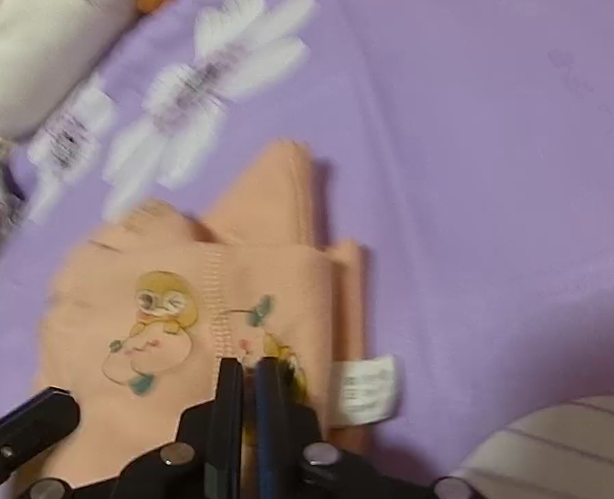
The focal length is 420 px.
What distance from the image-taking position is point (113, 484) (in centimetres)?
6.3

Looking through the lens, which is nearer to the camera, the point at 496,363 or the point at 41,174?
the point at 496,363

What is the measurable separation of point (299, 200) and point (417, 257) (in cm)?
4.6

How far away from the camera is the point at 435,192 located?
12.8 centimetres

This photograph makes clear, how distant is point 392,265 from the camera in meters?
0.12

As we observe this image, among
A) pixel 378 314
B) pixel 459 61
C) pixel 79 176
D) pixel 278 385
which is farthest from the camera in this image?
pixel 79 176

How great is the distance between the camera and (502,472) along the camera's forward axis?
0.08m

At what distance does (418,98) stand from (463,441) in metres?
0.12

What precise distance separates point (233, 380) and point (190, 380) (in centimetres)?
2.8

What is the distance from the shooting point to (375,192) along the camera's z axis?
14.5cm

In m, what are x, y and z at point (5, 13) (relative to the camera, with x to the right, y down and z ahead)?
(-0.373, -0.315, 0.374)

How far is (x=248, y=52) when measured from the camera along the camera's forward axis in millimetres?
298

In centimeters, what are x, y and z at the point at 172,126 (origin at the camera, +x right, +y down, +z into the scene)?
(-10.1, -9.6, 30.2)

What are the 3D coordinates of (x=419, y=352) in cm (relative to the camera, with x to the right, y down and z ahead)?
(3.0, 2.6, 10.5)

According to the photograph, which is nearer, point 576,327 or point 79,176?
point 576,327

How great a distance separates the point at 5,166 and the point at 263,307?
27.33 inches

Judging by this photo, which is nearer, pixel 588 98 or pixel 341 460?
pixel 341 460

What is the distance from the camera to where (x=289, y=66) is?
0.24 m

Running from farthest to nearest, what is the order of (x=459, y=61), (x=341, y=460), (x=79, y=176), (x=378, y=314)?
(x=79, y=176)
(x=459, y=61)
(x=378, y=314)
(x=341, y=460)

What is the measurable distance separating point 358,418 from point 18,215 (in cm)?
66.1

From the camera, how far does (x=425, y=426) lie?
3.66 inches

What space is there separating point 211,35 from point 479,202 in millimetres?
347

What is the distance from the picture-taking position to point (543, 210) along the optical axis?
102 mm
